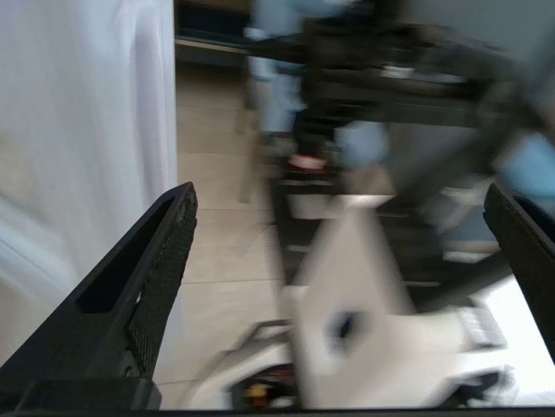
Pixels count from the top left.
> Between point (266, 364) and point (240, 187), how far is it?
[A] 0.90 metres [B] 0.41 metres [C] 1.98 metres [D] 0.19 metres
A
> Which sits closer to the camera, point (260, 371) or point (240, 187), in this frame?
[A] point (240, 187) [B] point (260, 371)
B
> What is the direct line distance between point (260, 371) and point (218, 307)?
[A] 0.44 metres [B] 2.06 metres [C] 0.20 metres [D] 0.95 metres
A
> So how far away from us is point (218, 307) in this picture?
[A] 0.90 metres [B] 1.46 metres [C] 0.56 metres [D] 2.36 metres
B
> Determine the distance from point (208, 253) to point (242, 378).
[A] 1.06 metres [B] 0.62 metres
B
> how far away is point (208, 253) from the camera in this shot
[A] 1.57 metres [B] 1.05 metres
A
> Estimate the distance between the camera and point (266, 364).
[A] 1.06 metres [B] 3.09 metres [C] 2.16 metres [D] 1.51 metres
A
> Which is the more distant of point (224, 166) and point (242, 378)?
[A] point (224, 166) [B] point (242, 378)
A
